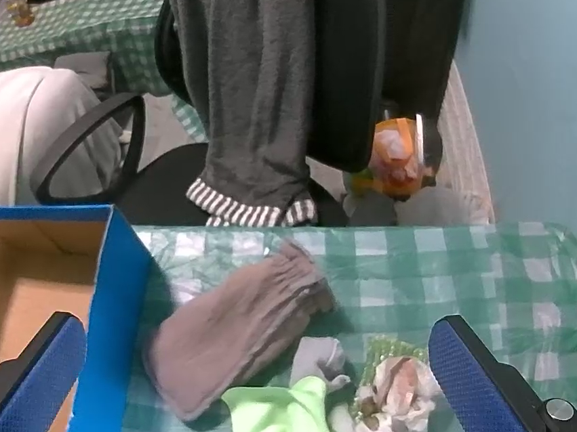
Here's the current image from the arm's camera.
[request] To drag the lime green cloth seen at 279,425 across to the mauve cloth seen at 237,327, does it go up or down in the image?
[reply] up
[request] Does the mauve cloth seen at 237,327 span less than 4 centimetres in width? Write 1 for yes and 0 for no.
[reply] 0
